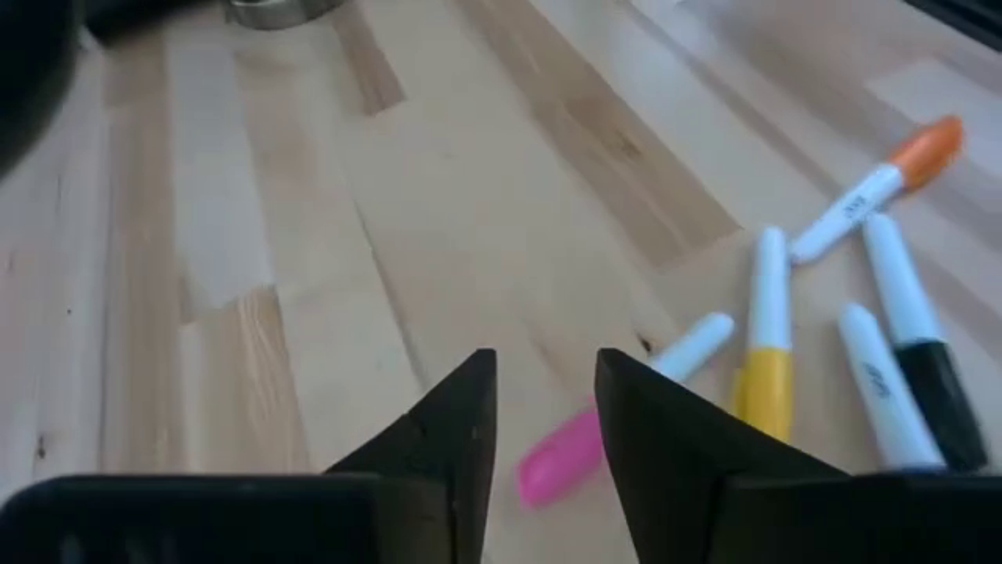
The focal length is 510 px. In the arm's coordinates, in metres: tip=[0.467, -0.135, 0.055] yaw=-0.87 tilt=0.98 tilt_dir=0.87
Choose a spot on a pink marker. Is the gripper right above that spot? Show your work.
Pink marker: at (565, 456)
Where the gripper would land: (580, 448)
Offset right in the image ≈ -0.005 m
Offset up in the image ≈ -0.003 m
Image right, in the arm's axes = (cos(yaw), sin(yaw)) = (cos(-0.87), sin(-0.87)) = (0.645, -0.764)
Image up, in the arm's axes = (-sin(yaw), cos(yaw)) = (0.764, 0.645)
Move = offset right * image right + offset up * image up = -0.005 * (0.645, -0.764) + (-0.003) * (0.764, 0.645) = (-0.006, 0.002) m
Target = tip + move = (0.467, -0.135) + (-0.006, 0.002) = (0.461, -0.133) m
Distance to move = sqrt((-0.006)^2 + 0.002^2) = 0.006 m
Lined up (within 0.02 m)? 0.006 < 0.02, so yes
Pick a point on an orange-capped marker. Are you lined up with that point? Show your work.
Orange-capped marker: at (924, 155)
Where the gripper would land: (580, 448)
Offset right in the image ≈ 0.132 m
Offset up in the image ≈ 0.096 m
Image right, in the arm's axes = (cos(yaw), sin(yaw)) = (cos(-0.87), sin(-0.87)) = (0.645, -0.764)
Image up, in the arm's axes = (-sin(yaw), cos(yaw)) = (0.764, 0.645)
Move = offset right * image right + offset up * image up = 0.132 * (0.645, -0.764) + 0.096 * (0.764, 0.645) = (0.158, -0.039) m
Target = tip + move = (0.467, -0.135) + (0.158, -0.039) = (0.625, -0.174) m
Distance to move = sqrt(0.158^2 + (-0.039)^2) = 0.163 m
Lined up (within 0.02 m)? 0.163 >= 0.02, so no
